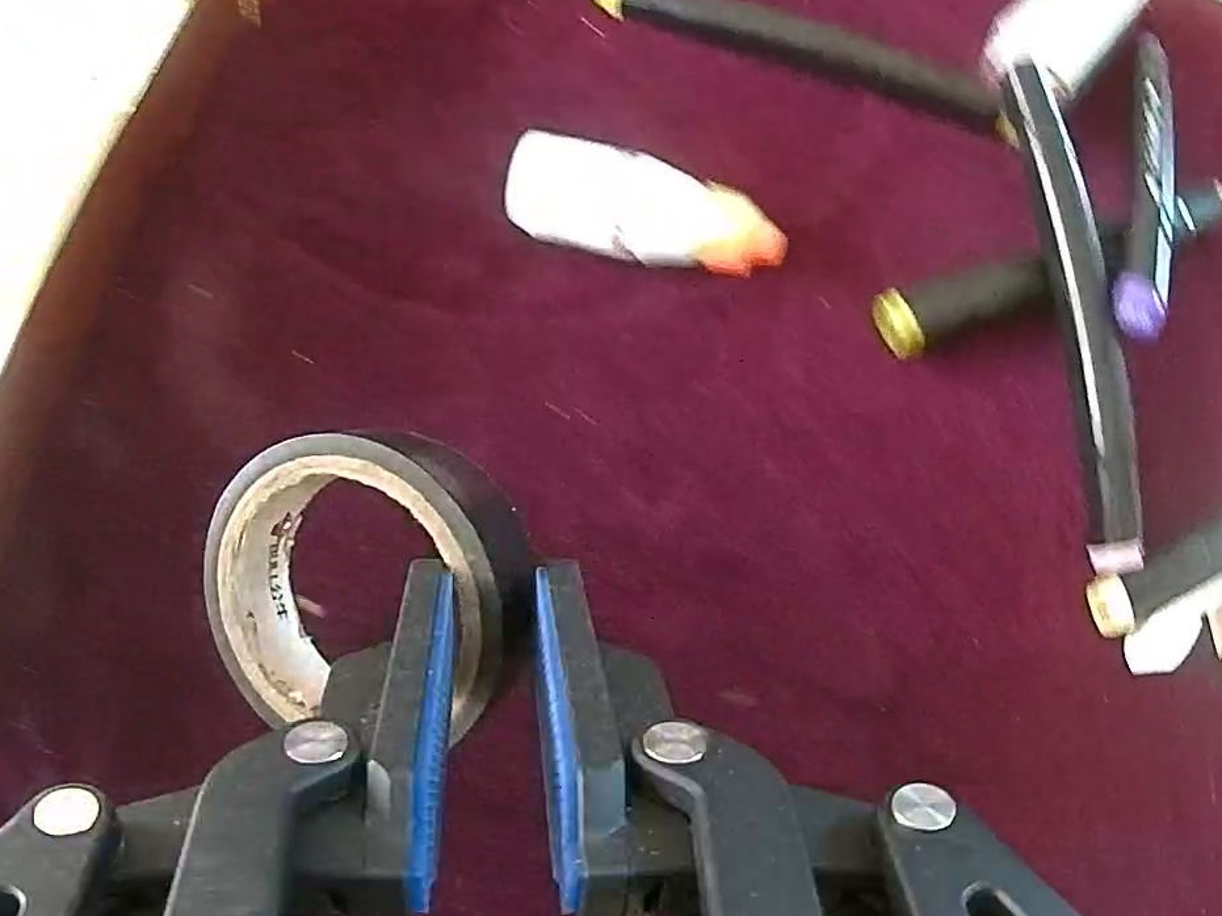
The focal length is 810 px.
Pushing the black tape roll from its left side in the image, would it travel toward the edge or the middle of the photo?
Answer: the middle
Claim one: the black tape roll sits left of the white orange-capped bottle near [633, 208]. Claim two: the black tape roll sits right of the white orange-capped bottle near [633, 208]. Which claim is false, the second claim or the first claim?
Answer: the second claim
